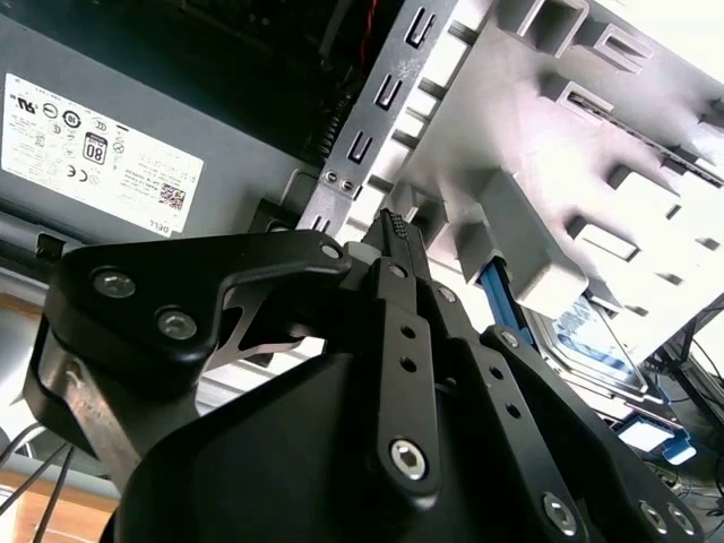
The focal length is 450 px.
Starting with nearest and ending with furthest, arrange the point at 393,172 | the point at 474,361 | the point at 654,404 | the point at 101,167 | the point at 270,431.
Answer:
1. the point at 270,431
2. the point at 474,361
3. the point at 101,167
4. the point at 654,404
5. the point at 393,172

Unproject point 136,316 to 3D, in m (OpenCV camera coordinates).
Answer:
(-0.036, 0.008, 0.071)

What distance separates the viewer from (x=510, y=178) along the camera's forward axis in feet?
1.05

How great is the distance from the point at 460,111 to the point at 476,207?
7.5 centimetres

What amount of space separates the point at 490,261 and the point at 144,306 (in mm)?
294

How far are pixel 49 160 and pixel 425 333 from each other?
0.581 feet

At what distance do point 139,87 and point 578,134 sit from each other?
0.925ft

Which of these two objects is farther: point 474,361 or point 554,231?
point 554,231

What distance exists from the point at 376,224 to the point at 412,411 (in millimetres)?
93

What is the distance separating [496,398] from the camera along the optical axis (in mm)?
84

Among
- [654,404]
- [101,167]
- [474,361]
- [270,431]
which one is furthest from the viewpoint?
[654,404]

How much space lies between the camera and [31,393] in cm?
8.4

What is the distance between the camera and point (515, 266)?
0.25 metres

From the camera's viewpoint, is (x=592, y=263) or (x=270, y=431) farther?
(x=592, y=263)

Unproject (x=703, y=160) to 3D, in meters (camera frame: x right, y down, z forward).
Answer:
(0.231, -0.073, 0.299)

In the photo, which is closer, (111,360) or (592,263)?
(111,360)

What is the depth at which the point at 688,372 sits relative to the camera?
3.522 feet

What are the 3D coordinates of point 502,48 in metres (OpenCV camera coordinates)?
(0.092, -0.144, 0.289)

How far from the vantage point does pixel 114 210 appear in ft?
0.64

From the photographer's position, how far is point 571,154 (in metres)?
0.32

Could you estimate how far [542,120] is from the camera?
1.024 ft

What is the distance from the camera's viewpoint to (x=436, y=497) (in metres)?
0.06

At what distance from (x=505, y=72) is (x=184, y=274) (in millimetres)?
282
